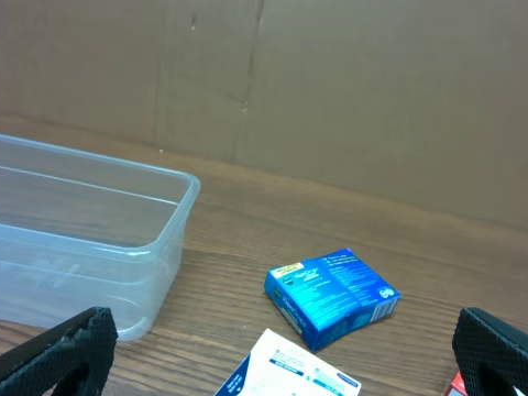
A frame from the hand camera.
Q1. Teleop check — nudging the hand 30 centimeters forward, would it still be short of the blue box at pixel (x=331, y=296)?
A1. no

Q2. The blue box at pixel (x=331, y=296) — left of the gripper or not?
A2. no

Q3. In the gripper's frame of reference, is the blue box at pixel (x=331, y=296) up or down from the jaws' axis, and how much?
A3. down 15.1 centimeters

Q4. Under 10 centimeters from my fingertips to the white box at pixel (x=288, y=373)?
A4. no

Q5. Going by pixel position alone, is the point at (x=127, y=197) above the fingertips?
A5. yes

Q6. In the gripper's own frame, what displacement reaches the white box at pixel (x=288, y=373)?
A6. right 0.6 centimeters / down 14.2 centimeters / forward 10.1 centimeters

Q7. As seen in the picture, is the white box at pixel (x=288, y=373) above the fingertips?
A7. no

